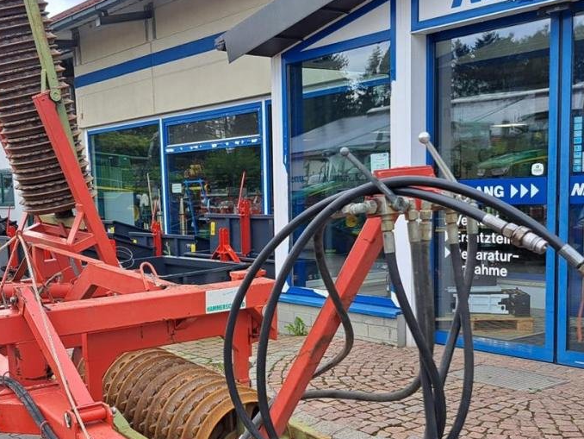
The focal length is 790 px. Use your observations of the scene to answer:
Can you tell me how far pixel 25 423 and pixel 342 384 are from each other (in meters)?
2.97

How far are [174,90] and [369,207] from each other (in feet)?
35.7

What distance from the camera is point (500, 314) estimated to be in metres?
6.56

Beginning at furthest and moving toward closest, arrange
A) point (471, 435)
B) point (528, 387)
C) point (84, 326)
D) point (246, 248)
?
point (246, 248), point (528, 387), point (471, 435), point (84, 326)

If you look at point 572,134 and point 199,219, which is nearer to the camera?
point 572,134

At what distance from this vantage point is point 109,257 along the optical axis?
18.9 feet

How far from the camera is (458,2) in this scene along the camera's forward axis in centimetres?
648

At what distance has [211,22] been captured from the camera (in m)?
11.7

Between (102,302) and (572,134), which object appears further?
(572,134)

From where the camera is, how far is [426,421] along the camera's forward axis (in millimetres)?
1787

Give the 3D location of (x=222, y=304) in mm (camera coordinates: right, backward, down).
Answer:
(-342, -3852, 415)

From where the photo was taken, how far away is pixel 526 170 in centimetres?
634

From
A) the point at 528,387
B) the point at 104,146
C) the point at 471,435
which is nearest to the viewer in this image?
the point at 471,435

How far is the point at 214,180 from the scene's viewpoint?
1196 cm

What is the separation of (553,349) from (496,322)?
54cm

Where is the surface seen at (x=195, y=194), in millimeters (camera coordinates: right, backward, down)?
(-1533, -12451, -388)

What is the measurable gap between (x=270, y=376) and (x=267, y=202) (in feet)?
16.1

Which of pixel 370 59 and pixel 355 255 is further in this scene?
pixel 370 59

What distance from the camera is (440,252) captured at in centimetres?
696

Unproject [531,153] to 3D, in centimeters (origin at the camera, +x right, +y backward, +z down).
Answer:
(184, -634, -49)

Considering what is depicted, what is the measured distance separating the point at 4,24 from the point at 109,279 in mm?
2428

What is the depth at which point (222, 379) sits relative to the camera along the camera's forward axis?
3665mm

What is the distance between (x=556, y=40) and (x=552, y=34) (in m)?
0.06
